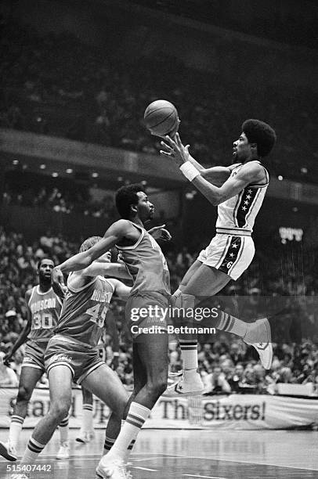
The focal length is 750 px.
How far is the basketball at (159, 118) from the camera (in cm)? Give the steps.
Edges: (161, 99), (161, 137)
Physical size ~ 31.5 cm
Size in pixels = 137 - 99 = 38 px
Distance = focal length * physical size / size in pixels = 750 * 31.5 / 38 = 621.7 cm
